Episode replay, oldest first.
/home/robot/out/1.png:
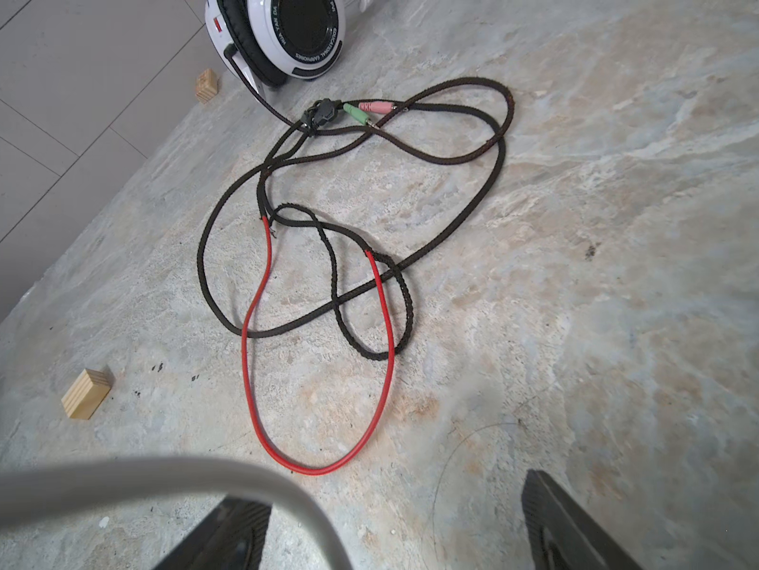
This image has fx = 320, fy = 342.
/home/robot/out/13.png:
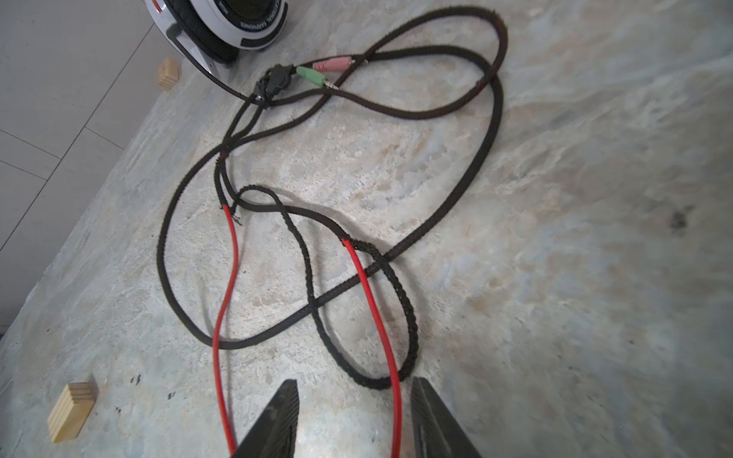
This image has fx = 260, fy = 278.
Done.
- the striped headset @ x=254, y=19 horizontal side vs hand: left
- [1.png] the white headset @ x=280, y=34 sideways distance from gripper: 10.7 centimetres left
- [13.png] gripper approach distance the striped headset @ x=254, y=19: 26.4 centimetres
